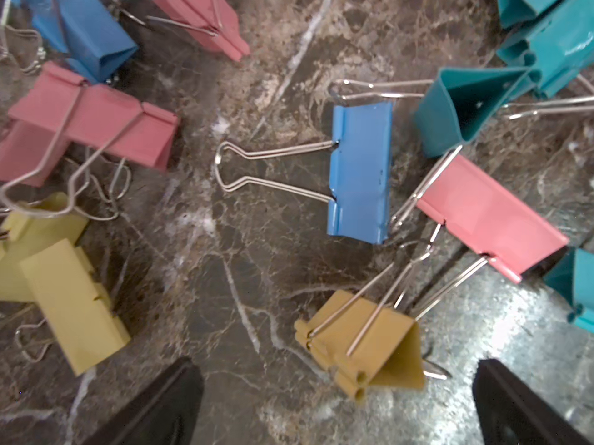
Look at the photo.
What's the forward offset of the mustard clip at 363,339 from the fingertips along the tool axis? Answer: ~1.7 cm
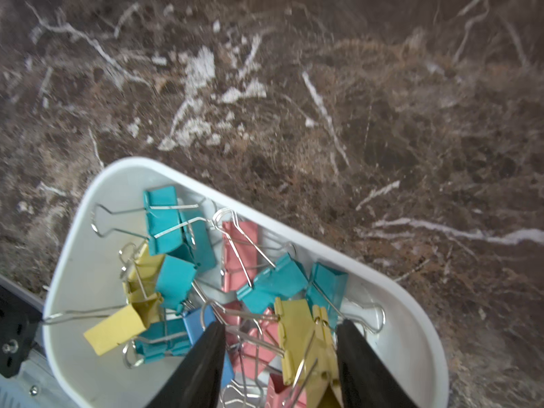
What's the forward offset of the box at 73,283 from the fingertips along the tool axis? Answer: ~6.5 cm
